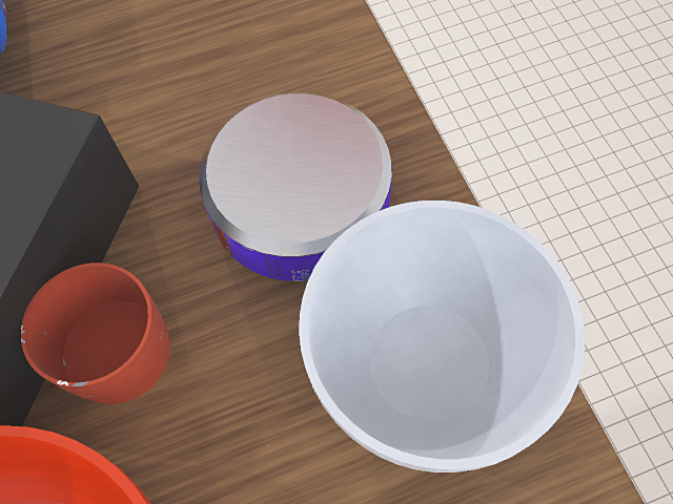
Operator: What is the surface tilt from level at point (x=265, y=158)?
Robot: 0°
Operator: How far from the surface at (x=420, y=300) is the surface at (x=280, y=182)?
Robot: 8.0 cm
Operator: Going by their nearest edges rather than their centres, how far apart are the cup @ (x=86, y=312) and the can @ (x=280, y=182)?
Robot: 4.0 cm
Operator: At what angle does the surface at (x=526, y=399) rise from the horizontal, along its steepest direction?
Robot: 58°
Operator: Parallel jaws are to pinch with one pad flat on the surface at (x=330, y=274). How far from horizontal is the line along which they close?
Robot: 7°
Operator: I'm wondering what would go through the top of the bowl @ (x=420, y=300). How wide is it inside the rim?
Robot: 9.5 cm
